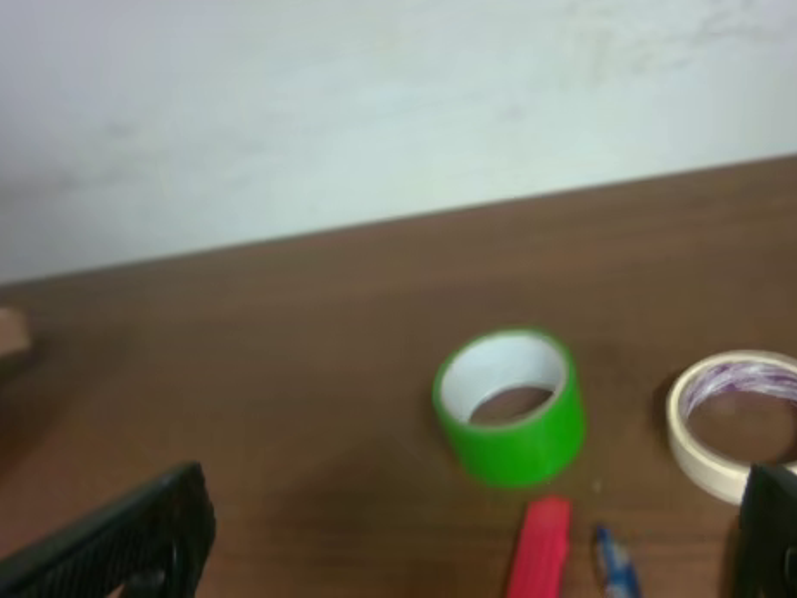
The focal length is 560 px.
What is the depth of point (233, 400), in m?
0.471
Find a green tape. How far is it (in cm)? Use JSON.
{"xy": [514, 452], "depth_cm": 32.1}
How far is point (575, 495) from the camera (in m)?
0.323
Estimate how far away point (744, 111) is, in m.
0.557
